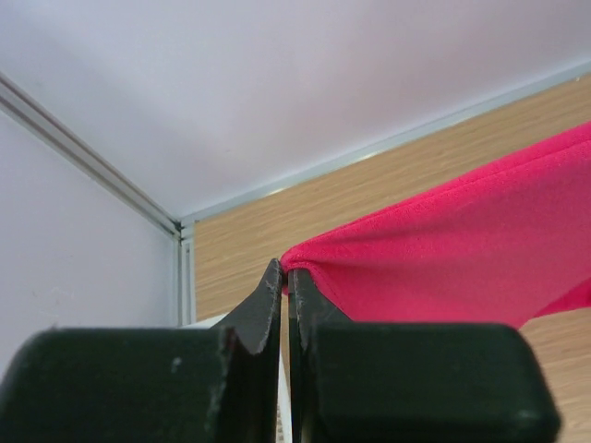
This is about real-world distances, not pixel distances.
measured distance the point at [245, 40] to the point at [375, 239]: 457 millimeters
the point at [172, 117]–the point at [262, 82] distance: 159 millimeters
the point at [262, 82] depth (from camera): 566 millimeters
